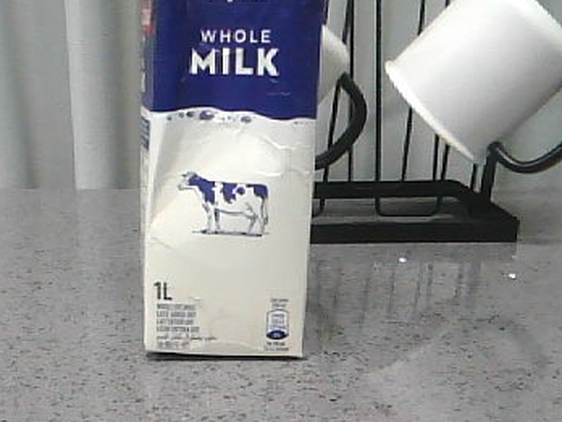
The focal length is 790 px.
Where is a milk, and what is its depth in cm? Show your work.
Pixel: (230, 41)
Opposite edges: (143, 163), (312, 166)
Apparent size = sqrt((312 - 143)^2 + (166 - 163)^2) = 169 px
Real size ≈ 7.1 cm
Distance from the camera = focal length * real size / apparent size = 790 * 7.1 / 169 = 33.2 cm
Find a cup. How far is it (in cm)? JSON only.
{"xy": [491, 57], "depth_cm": 47.1}
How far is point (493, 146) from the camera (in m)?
0.509
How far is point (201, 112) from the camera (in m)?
0.326
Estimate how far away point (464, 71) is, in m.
0.479
